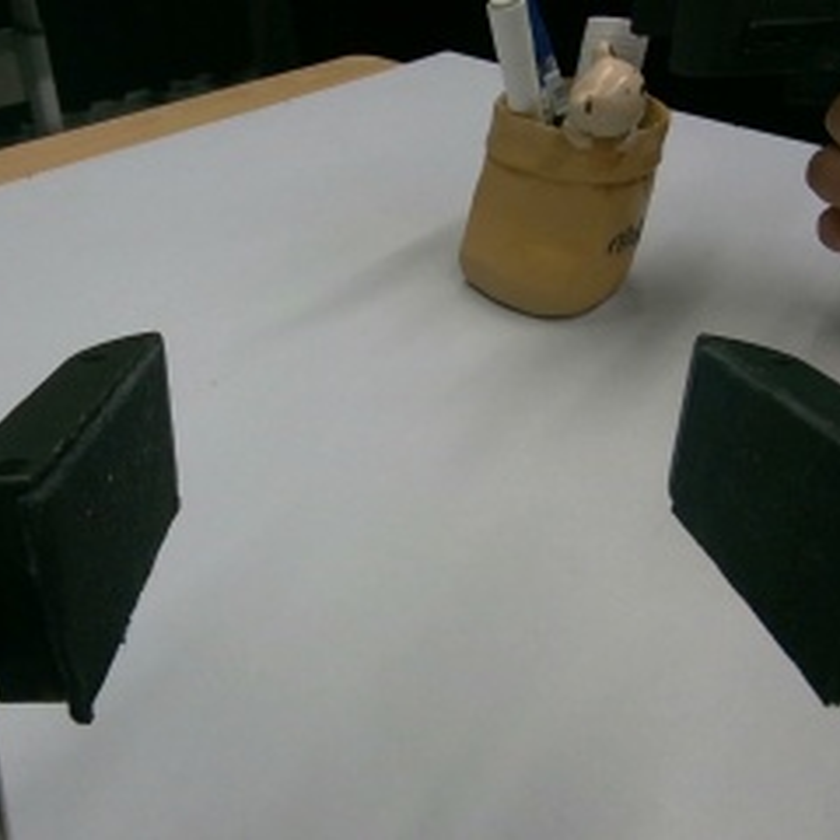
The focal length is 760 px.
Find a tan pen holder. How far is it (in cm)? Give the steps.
Location: (558, 208)
Edge pixels: (480, 180), (643, 219)
Apparent span = sqrt((643 - 480)^2 + (219 - 180)^2) = 168 px
Physical span ≈ 7.0 cm
Distance from the camera = focal length * physical span / apparent span = 760 * 7.0 / 168 = 31.7 cm
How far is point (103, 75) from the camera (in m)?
2.31
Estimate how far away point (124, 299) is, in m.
0.33
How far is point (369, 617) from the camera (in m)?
0.21
